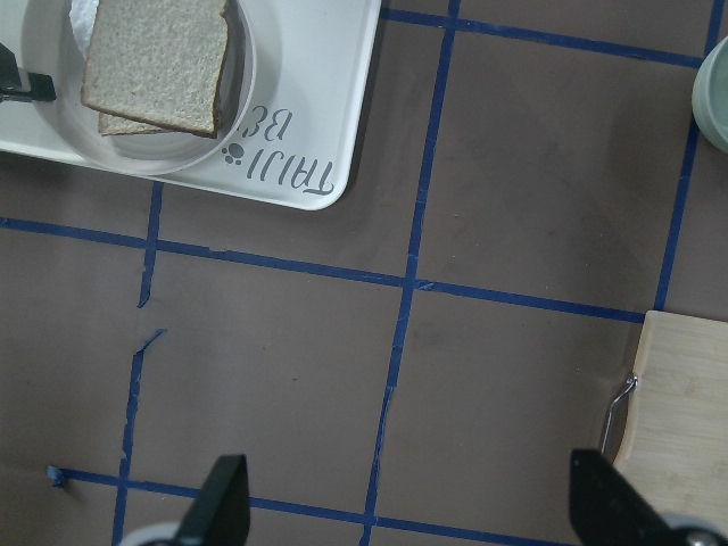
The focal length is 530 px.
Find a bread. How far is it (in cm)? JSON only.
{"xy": [152, 73], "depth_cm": 43.5}
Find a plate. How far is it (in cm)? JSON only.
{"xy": [165, 152], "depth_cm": 48.4}
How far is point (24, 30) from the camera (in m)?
0.460
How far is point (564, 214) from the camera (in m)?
0.490
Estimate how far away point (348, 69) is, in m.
0.477
